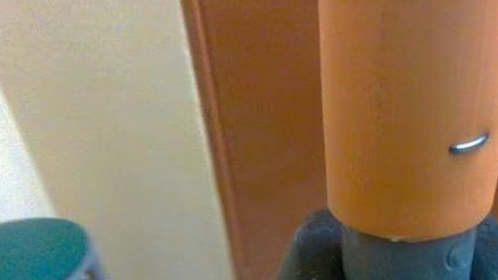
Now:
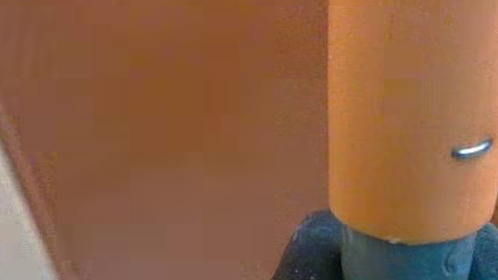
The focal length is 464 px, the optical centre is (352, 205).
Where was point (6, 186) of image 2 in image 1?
[212, 183]
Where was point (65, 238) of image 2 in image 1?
[248, 234]
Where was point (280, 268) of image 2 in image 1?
on the gripper
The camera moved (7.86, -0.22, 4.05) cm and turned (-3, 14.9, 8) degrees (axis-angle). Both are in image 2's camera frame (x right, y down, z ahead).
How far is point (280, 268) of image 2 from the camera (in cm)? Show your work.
Same point in image 1: it moves with the camera, so can't triangulate
Depth by eye ≈ 7.2 cm
